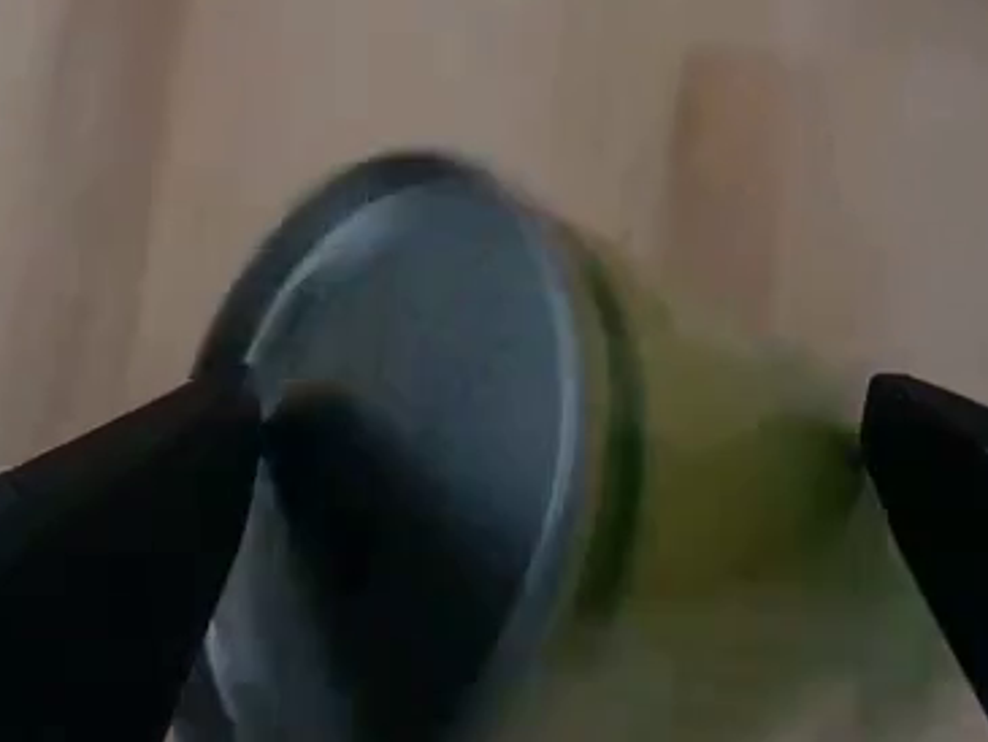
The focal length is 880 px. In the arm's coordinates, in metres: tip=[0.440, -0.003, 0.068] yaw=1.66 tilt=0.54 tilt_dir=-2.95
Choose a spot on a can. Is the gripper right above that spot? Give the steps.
Can: pixel (561, 480)
Where the gripper would land: (585, 420)
Error right in the picture ≈ -0.003 m
Error up in the picture ≈ -0.006 m
Picture right, in the arm's axes = (cos(yaw), sin(yaw)) = (cos(1.66), sin(1.66)) = (-0.089, 0.996)
Picture up, in the arm's axes = (-sin(yaw), cos(yaw)) = (-0.996, -0.089)
Move = error right · picture right + error up · picture up = -0.003 · (-0.089, 0.996) + (-0.006) · (-0.996, -0.089) = (0.006, -0.002) m
Goal = tip + move = (0.440, -0.003) + (0.006, -0.002) = (0.446, -0.005) m
Length of the move = √(0.006² + (-0.002)²) = 0.006 m
Lined up (within 0.02 m)? 0.006 < 0.02, so yes
